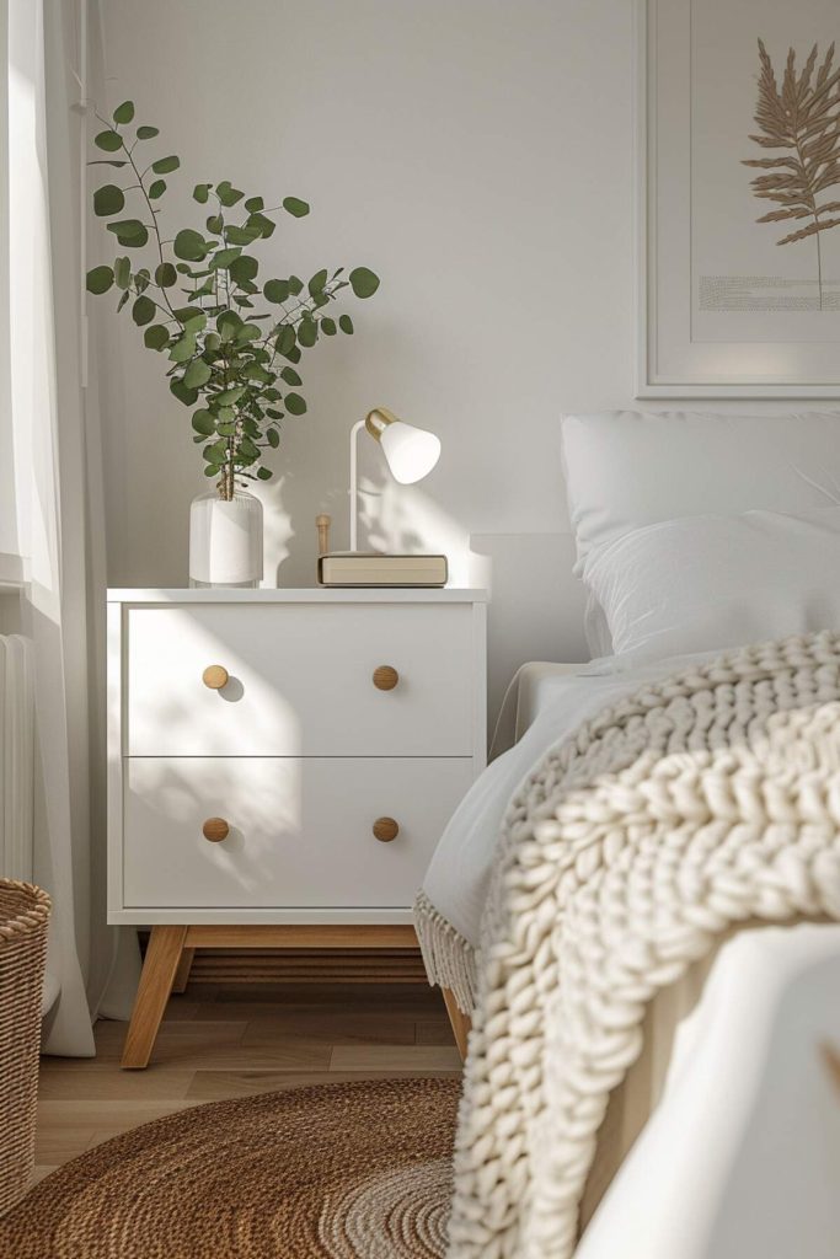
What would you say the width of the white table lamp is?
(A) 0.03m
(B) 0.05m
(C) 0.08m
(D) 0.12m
(D)
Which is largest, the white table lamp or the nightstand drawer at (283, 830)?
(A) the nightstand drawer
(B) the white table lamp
(A)
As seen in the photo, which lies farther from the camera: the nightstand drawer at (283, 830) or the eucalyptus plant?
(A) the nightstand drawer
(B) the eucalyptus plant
(B)
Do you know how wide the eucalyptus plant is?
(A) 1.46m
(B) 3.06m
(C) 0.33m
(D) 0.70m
(C)
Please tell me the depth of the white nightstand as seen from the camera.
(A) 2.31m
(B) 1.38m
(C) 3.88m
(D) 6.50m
(A)
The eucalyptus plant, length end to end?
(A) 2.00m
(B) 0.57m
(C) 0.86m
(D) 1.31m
(B)
